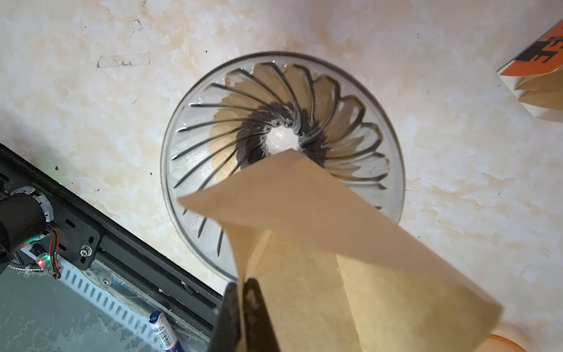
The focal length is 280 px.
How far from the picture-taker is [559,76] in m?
0.237

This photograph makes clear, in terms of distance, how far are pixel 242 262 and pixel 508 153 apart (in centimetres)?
30.8

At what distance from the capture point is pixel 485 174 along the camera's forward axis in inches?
11.95

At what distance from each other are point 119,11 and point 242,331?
12.94 inches

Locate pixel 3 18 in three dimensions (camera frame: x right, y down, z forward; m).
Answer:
(-0.339, -0.178, 0.276)

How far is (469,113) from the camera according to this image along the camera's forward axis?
0.936 ft

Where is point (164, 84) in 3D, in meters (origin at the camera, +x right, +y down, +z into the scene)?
(-0.132, -0.097, 0.292)

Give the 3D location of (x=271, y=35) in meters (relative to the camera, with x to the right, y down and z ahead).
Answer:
(-0.011, -0.134, 0.270)

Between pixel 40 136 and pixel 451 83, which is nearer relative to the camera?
pixel 451 83

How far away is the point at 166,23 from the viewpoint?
270 mm

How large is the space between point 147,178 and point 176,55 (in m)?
0.146

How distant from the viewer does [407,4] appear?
0.840ft

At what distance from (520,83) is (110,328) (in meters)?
0.554

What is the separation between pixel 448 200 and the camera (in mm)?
315

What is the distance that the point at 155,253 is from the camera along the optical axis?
1.210 feet

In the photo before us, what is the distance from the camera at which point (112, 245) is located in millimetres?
365

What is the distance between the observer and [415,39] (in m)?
0.266

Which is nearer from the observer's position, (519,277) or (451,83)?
(451,83)

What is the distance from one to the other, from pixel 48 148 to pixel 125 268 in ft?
0.602

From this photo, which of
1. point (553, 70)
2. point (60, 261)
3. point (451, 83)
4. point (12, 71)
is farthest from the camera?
point (60, 261)

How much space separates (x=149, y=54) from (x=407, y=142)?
28.7 cm

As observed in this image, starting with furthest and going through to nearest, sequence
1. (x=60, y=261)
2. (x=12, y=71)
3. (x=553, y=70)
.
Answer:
1. (x=60, y=261)
2. (x=12, y=71)
3. (x=553, y=70)

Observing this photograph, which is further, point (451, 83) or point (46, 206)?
point (46, 206)
